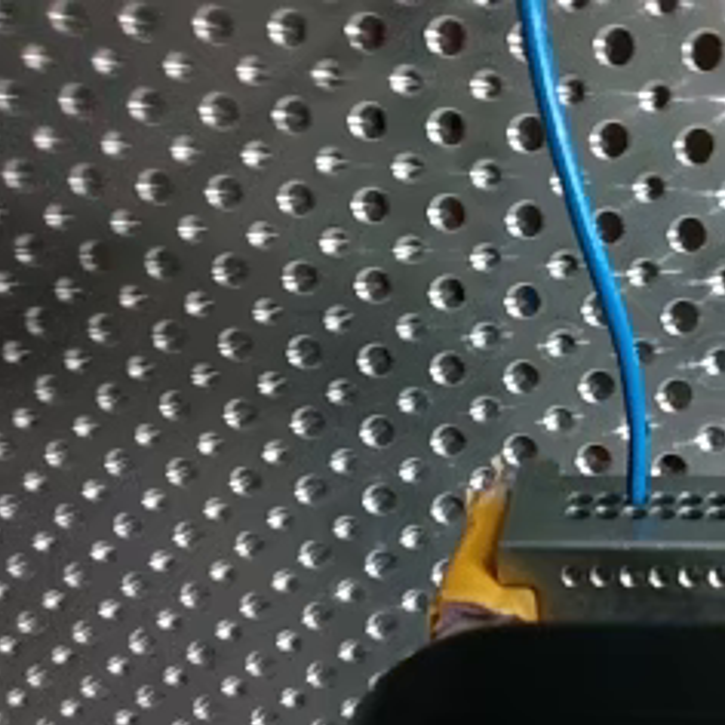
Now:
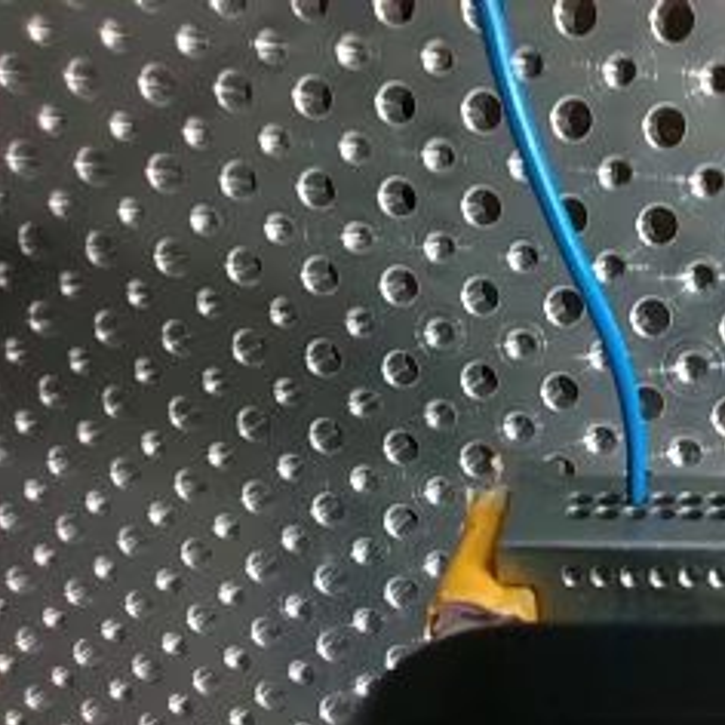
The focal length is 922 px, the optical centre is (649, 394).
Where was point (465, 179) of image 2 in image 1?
[511, 196]
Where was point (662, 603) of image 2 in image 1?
moved
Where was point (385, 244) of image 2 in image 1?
[434, 255]
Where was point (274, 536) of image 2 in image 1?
[330, 525]
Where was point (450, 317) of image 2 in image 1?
[493, 321]
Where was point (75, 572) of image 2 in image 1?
[134, 566]
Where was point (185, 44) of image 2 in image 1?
[247, 74]
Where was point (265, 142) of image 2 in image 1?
[322, 163]
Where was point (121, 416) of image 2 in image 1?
[180, 418]
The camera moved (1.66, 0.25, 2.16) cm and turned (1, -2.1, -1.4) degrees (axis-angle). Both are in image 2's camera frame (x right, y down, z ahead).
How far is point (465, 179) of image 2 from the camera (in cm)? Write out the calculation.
In image 1: (511, 196)
Lens distortion: small
With the camera's turn undone = (511, 196) rotated by (-1, 2.1, 1.4) degrees = (550, 211)
Parallax in x = 550 - 465 = 85 px
Pixels from centre = 550 - 649 = -99 px
Depth = (focal length * move right - pixels from centre * move ahead) / parallax = (922 * 1.66 - (-99) * 2.16) / 85 = (1530.52 - (-213.84)) / 85 = 1744.36 / 85 = 20.5 cm
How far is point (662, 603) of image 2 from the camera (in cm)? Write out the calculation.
In image 1: it moved, so can't triangulate
Depth ≈ 11.6 cm
